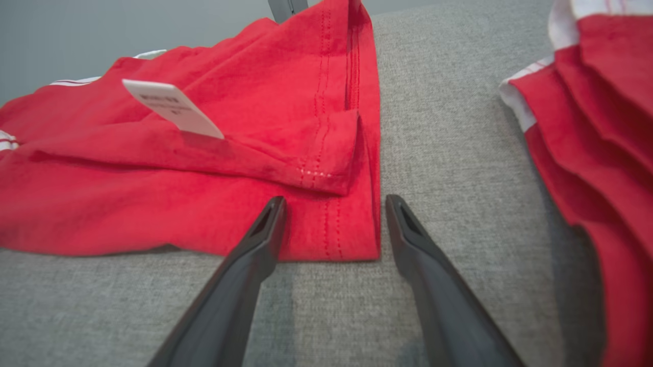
**Question:** Compute the depth difference, point 202,243 minus point 603,103. Report lengths in cm. Number only.
**Answer:** 2.9

**Question:** Compute the depth difference, point 108,294 minus point 375,347. Report lengths in cm. Number only.
**Answer:** 2.5

**Question:** Compute the depth difference, point 494,197 minus point 440,270. Report lengths in cm. Number only.
**Answer:** 2.4

**Question:** Is point 561,84 more distant from the camera than 6 centimetres? (yes/no)
**Answer:** yes

**Question:** How far do you reckon point 494,197 is from point 202,243 (cm)? Number only.
**Answer:** 11.5

**Question:** How far is it from point 108,294 over to point 561,84 (cm)? Number only.
**Answer:** 19.4

